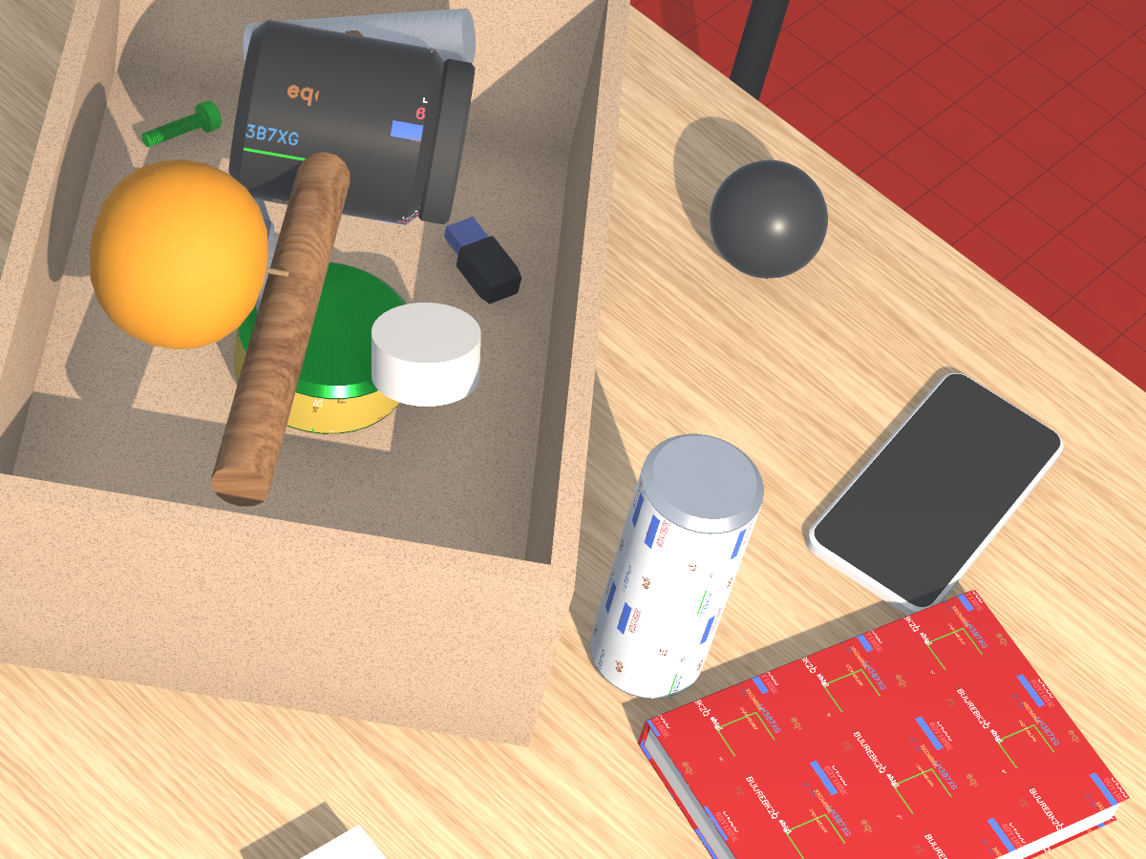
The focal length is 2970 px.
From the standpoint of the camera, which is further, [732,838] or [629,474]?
[629,474]

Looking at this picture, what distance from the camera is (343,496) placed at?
4.541 feet

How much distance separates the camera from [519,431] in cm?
142.7

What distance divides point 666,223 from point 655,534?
1.038 ft

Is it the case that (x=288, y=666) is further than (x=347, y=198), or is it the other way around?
(x=347, y=198)

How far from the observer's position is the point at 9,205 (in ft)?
4.808

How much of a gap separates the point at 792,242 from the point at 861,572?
0.181 meters

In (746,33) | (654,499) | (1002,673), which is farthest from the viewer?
(746,33)

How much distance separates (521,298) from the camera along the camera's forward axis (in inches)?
58.32

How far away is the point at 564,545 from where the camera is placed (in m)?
1.240

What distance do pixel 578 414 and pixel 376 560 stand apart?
121 mm

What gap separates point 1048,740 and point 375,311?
37.2 centimetres

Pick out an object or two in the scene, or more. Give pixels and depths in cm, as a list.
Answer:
- book (887, 751): 132.5 cm
- ball (769, 219): 147.7 cm

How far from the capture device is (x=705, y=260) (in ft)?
4.998

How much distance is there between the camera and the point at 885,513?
4.683ft

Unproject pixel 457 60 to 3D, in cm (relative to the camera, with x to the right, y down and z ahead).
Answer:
(-5.5, -17.5, 140.9)

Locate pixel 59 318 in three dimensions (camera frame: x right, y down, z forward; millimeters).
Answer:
(-246, -53, 1422)

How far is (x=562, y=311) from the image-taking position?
1.405 meters
